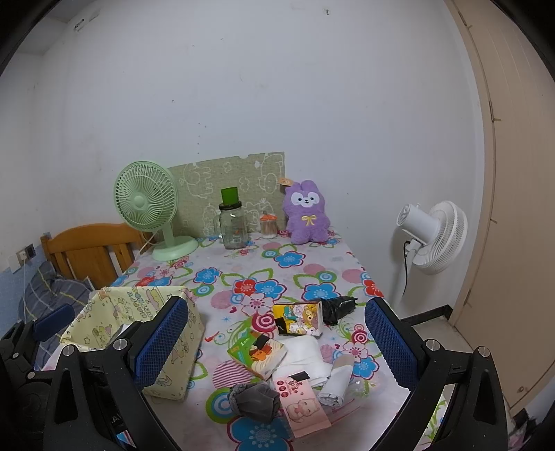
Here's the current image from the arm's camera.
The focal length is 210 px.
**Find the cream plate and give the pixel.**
There isn't a cream plate in this view.

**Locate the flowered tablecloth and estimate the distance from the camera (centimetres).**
column 278, row 263, 55 cm

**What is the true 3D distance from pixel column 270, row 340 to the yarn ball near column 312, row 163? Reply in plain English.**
I don't see the yarn ball anywhere in the frame.

